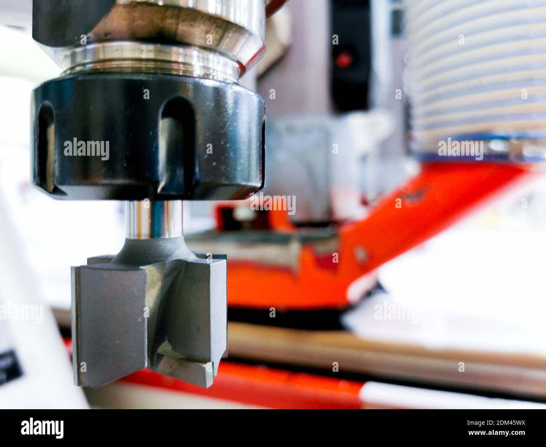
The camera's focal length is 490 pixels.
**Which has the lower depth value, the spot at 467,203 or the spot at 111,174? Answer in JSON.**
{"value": "spot at 111,174"}

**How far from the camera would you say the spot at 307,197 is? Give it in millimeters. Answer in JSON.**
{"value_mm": 366}

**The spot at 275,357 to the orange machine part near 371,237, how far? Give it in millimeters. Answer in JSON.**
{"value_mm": 85}

